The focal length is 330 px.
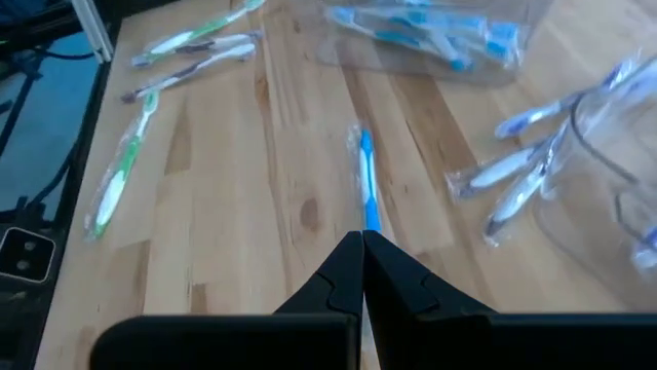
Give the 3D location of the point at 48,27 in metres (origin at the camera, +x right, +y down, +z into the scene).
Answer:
(-0.469, -0.257, 0.539)

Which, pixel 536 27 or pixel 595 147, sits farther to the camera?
pixel 536 27

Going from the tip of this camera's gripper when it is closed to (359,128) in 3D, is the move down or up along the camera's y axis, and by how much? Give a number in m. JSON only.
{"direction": "up", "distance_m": 0.073}

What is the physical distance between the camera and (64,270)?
0.311 m

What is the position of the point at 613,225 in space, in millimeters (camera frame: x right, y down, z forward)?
(200, 29, 236)

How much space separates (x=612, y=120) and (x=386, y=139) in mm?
189

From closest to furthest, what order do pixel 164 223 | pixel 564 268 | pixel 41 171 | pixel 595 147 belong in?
pixel 564 268 → pixel 595 147 → pixel 164 223 → pixel 41 171

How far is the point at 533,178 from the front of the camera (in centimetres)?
25.9

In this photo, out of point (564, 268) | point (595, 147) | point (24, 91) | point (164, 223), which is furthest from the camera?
point (24, 91)

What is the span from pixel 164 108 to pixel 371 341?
1.149ft

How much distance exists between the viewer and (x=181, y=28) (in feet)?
1.587

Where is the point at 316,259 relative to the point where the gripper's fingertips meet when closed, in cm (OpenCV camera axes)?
(-2.5, 4.2, 16.0)

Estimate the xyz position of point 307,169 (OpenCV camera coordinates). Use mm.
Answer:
(-26, -15, 316)

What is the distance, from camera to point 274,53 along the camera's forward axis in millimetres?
412

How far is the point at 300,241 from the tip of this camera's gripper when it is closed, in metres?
0.178

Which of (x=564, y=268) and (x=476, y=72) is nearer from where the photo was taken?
(x=564, y=268)

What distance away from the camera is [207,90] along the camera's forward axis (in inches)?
15.79

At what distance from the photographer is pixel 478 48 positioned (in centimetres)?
32.8

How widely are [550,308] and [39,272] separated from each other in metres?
0.416

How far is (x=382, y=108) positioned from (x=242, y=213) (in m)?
0.171

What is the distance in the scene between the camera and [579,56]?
321 millimetres

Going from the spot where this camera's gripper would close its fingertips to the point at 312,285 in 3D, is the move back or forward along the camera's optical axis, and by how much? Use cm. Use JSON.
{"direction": "back", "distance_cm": 4.2}

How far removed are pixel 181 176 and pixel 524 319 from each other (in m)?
0.357

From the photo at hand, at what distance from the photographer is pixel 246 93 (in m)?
0.386

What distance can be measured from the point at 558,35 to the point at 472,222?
0.235 metres

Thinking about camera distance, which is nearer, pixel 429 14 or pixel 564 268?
pixel 564 268

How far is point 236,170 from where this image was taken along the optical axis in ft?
1.090
